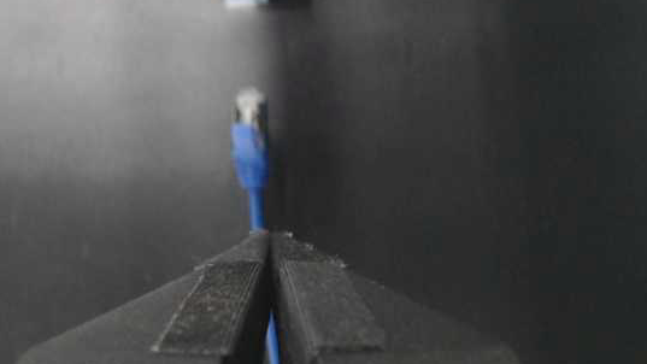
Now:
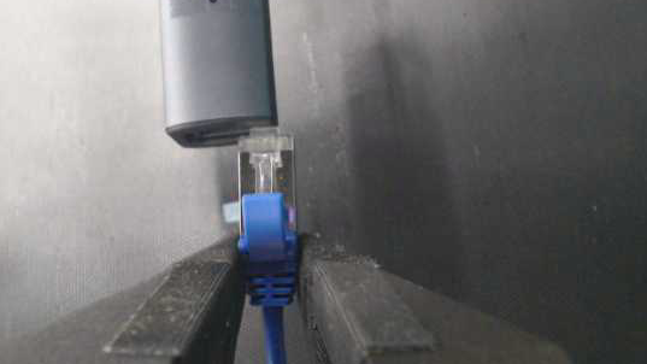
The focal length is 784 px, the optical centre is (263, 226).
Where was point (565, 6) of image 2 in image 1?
out of view
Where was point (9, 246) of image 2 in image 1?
[60, 18]
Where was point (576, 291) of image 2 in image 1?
[463, 79]
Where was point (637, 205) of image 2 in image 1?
[514, 25]
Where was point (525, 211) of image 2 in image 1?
[437, 23]
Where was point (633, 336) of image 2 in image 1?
[496, 112]
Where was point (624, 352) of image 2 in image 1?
[489, 121]
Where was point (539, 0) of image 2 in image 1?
out of view
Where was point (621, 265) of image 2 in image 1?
[496, 65]
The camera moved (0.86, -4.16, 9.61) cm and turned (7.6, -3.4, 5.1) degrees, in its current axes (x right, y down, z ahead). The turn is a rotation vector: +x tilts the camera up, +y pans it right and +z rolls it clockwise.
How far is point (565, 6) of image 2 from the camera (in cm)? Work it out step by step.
In image 1: out of view, so can't triangulate
Depth by eye: about 23.8 cm
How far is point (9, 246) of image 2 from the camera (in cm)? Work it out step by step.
In image 1: (60, 18)
Lens distortion: small
Corrected for the turn = (60, 18) rotated by (-7.6, 3.4, -5.1) degrees = (101, 144)
Disparity in y = 144 - 246 = -102 px
Pixels from centre = 144 - 226 = -82 px
Depth = (focal length * move down - pixels from centre * move ahead) / disparity = (784 * (-4.16) - (-82) * 9.61) / (-102) = (-3261.44 - (-788.02)) / (-102) = -2473.42 / (-102) = 24.2 cm
